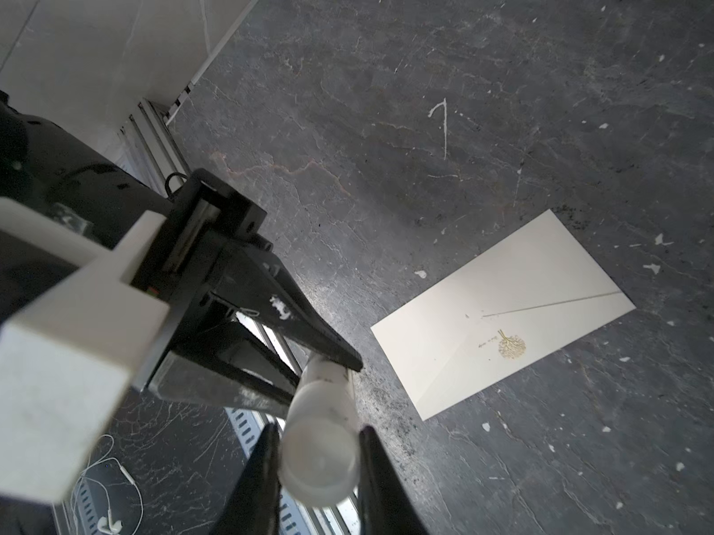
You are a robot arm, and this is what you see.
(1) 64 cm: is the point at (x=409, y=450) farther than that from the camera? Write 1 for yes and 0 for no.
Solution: 0
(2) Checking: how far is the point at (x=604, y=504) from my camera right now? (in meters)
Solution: 0.295 m
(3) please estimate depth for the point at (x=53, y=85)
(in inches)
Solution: 17.2 in
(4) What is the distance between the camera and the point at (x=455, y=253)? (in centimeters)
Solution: 35.0 cm
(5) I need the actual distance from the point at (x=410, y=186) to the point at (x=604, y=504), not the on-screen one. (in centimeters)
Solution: 33.6 cm
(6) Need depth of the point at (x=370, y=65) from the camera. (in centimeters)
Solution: 40.2 cm
